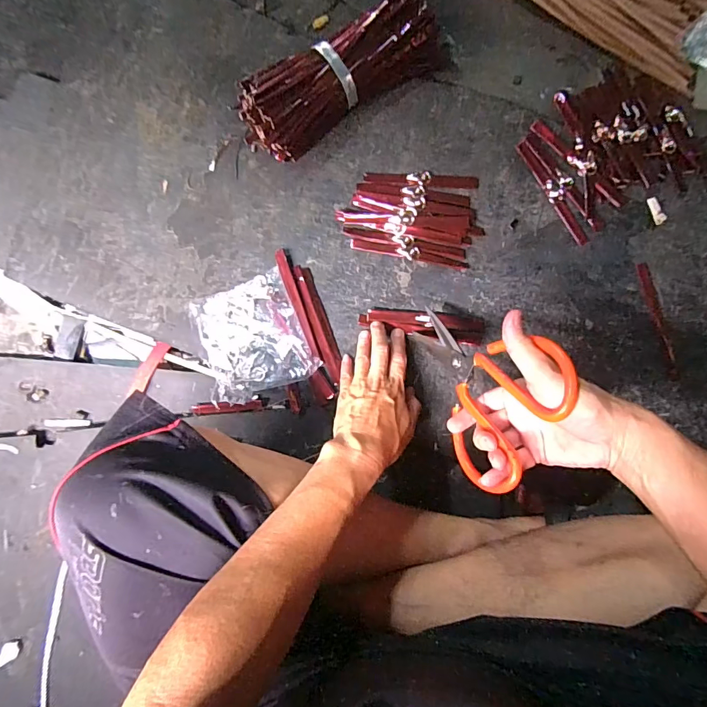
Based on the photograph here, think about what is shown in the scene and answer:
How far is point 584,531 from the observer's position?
0.39m

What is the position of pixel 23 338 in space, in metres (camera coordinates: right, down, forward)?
(-0.422, -0.019, 0.566)

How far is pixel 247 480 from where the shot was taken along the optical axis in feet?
1.19

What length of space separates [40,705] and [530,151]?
0.85 meters

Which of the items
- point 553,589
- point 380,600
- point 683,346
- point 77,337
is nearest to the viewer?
point 553,589

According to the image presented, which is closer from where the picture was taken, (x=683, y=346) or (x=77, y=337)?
(x=683, y=346)

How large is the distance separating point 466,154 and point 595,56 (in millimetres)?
228

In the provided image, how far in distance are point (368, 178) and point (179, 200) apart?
9.35 inches

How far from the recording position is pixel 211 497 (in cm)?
33.4

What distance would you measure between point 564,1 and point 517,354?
0.52m

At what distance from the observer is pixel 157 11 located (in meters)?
0.57

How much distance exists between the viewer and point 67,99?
559 mm

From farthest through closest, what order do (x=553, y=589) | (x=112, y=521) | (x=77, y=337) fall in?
(x=77, y=337) → (x=553, y=589) → (x=112, y=521)

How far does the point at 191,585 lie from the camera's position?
12.84 inches

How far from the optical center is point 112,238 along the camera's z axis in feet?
1.81

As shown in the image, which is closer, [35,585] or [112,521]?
[112,521]

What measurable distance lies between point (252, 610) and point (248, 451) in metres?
0.15

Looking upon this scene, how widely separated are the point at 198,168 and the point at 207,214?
0.197 feet

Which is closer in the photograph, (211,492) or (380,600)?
(211,492)

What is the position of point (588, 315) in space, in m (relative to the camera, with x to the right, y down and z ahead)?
(0.279, -0.044, 0.505)

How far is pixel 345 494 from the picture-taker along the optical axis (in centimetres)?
36.0

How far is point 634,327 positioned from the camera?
49.9 cm

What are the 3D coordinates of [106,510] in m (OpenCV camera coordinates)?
(-0.178, 0.114, 0.313)
